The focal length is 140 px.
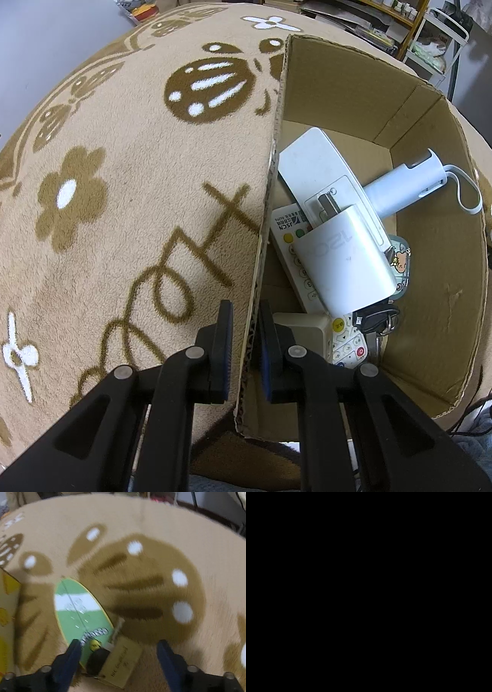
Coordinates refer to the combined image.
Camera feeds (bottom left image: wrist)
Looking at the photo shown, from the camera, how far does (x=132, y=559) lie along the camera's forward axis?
178 mm

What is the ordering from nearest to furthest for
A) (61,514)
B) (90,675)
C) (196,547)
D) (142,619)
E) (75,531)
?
(90,675) → (142,619) → (196,547) → (75,531) → (61,514)

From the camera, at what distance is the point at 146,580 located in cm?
16.4

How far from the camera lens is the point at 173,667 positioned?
73 millimetres

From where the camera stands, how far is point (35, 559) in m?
0.195

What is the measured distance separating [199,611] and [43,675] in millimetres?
162

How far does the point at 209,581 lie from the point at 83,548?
7.32 inches

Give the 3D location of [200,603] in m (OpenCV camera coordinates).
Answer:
(0.094, 0.012, 0.146)

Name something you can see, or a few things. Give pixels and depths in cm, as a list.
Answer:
- carpet (164, 524): 21.9 cm
- green oval board (79, 609): 15.3 cm
- small brown carton (122, 662): 12.0 cm

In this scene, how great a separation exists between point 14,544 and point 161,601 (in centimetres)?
31.6

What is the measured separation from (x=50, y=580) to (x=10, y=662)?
0.130 meters

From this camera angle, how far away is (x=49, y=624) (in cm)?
14.9

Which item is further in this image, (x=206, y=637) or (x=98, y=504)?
(x=98, y=504)

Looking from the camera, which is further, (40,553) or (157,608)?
(40,553)

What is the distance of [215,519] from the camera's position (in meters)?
0.885

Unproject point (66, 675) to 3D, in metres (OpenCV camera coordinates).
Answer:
(-0.035, 0.052, 0.069)

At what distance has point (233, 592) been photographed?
152 mm

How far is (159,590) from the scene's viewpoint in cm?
15.8
